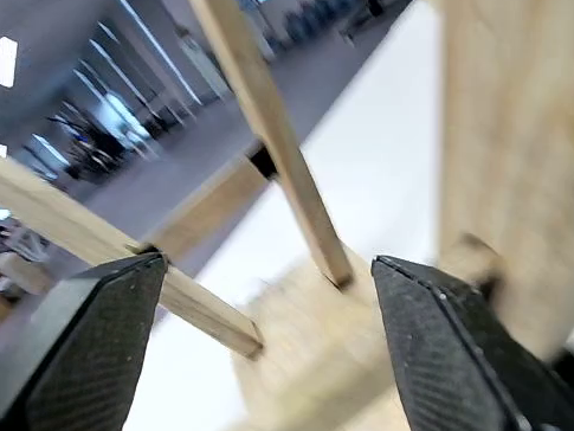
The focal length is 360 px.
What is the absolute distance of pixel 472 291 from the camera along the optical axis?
0.069 m

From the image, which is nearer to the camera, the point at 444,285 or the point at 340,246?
the point at 444,285

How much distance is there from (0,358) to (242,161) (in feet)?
0.592

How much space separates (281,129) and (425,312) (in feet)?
0.496

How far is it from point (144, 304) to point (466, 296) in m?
0.073

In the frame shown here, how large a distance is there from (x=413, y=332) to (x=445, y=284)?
0.012 m

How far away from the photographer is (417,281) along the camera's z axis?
74 millimetres

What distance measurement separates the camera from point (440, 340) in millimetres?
64

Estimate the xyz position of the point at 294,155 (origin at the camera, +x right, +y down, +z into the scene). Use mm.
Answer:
(4, -34, 211)

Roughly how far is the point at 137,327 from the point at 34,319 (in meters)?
0.025

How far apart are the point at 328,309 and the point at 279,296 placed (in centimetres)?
5.0

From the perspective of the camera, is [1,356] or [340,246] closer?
[1,356]

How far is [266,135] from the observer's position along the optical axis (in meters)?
0.205

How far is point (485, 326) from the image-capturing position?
61mm

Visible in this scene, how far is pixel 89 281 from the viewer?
0.231 feet

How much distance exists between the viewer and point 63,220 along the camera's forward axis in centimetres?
17.9

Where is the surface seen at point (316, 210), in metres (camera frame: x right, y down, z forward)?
(0.019, -0.003, 0.228)

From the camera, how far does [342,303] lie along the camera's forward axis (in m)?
0.248

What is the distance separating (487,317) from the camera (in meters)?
0.063

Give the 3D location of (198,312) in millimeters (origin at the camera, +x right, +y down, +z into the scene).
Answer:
(-57, 62, 225)
